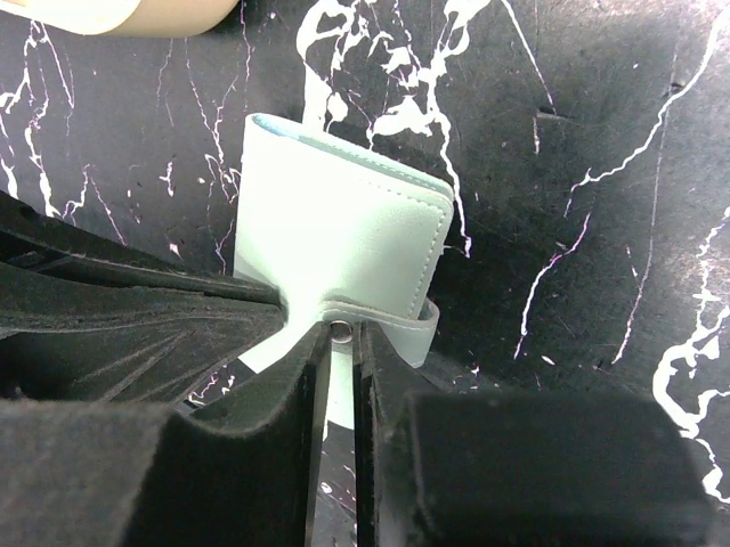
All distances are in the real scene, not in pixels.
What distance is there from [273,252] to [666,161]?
12.0cm

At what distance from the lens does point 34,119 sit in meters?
0.223

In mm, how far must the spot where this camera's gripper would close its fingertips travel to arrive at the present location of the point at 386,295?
19

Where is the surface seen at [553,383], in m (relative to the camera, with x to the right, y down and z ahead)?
(0.062, 0.035, 0.148)

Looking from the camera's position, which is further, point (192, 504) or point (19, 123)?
point (19, 123)

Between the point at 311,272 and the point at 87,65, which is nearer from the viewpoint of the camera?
the point at 311,272

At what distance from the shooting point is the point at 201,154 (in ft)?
0.594

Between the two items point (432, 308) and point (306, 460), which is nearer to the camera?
point (306, 460)

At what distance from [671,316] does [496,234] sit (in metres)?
0.053

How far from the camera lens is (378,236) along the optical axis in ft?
0.452

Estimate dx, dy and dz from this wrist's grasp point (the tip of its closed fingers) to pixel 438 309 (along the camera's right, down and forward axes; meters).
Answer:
(0.033, -0.006, 0.006)

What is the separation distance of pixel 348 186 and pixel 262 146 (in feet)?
0.105

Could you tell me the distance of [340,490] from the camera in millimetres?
226

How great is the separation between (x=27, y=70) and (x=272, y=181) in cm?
15.9

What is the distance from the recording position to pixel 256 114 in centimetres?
15.0

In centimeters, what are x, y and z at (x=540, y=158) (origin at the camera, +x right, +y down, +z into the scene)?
(4.8, -3.3, 12.4)

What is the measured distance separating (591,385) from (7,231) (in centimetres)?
17.1

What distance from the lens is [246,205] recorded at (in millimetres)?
158

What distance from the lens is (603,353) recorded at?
0.449 feet

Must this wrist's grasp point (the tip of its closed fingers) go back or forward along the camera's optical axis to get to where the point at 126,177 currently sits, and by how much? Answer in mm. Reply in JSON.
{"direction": "forward", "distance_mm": 59}

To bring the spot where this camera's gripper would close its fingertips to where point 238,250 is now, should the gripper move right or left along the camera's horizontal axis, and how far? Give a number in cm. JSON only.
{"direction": "left", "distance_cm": 4.0}

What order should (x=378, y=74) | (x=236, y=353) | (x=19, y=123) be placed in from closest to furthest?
(x=378, y=74) → (x=236, y=353) → (x=19, y=123)

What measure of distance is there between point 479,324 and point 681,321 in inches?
2.25

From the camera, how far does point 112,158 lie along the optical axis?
208mm

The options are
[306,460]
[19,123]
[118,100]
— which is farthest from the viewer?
[19,123]

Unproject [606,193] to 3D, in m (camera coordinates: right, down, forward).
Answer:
(0.065, -0.023, 0.120)

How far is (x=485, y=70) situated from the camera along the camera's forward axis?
12.1 centimetres
